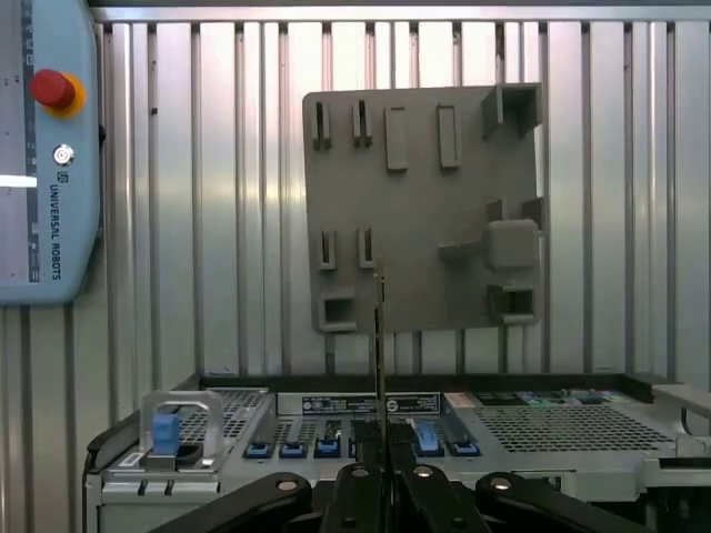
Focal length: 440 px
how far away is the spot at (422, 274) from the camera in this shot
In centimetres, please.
~39.4 cm.
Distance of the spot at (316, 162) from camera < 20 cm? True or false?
False.
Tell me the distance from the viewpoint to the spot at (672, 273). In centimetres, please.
~40.3 cm.
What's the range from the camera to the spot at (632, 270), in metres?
~0.402 m.
